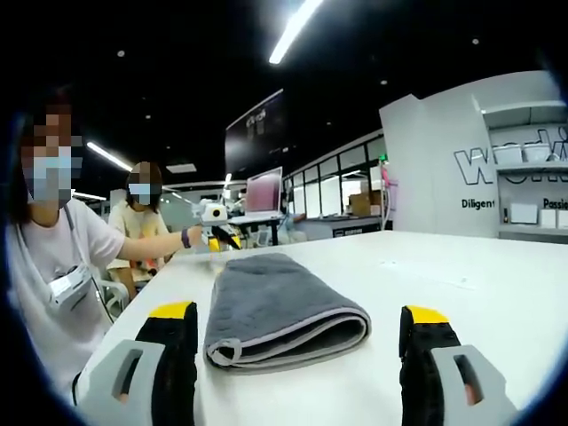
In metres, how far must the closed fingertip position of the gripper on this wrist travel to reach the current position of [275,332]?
0.051

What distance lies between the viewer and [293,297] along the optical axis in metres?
0.214

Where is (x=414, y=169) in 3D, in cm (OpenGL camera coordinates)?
(166.3, 72.2, -214.5)

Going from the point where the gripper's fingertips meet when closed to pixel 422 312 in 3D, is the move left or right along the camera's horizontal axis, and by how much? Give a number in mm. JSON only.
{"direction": "right", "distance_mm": 57}

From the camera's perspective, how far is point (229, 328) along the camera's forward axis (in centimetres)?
14.8

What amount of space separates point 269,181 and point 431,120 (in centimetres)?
248.9

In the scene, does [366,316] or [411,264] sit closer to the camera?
[366,316]

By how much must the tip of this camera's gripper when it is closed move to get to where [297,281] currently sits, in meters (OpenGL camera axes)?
(-0.006, -0.035, -0.145)

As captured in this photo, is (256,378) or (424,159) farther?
(424,159)

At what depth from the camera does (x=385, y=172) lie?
2.456m

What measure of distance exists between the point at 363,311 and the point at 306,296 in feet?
0.237

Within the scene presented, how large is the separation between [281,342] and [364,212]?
3302 mm

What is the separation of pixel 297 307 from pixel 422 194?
2.613 m

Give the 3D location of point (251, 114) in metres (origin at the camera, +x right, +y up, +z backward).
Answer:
(-0.240, 0.610, -0.929)

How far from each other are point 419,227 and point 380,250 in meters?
2.103

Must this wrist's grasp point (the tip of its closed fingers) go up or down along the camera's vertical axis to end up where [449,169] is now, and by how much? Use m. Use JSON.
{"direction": "up", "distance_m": 0.718}

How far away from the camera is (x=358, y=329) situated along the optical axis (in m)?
0.166

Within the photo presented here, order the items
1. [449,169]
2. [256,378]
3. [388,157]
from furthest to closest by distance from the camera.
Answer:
[388,157] → [449,169] → [256,378]

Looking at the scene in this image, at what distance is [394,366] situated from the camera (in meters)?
0.121

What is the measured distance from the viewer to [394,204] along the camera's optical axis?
246.4 cm

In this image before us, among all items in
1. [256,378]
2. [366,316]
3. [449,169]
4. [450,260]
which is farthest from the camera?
[449,169]

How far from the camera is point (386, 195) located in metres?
2.481

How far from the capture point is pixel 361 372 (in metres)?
0.124

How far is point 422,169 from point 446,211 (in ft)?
2.124

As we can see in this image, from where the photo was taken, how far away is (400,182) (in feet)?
7.723

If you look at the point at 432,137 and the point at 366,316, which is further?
the point at 432,137

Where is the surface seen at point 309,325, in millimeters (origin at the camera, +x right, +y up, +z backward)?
(14, -97, -157)
